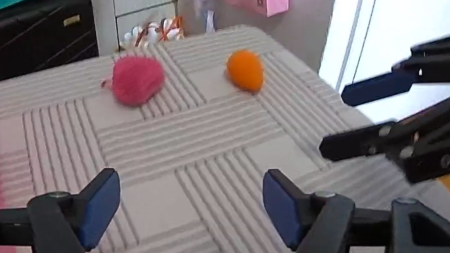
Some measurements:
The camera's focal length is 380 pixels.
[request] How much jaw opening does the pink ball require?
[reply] approximately 2.2 inches
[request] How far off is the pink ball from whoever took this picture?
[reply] approximately 15.9 inches
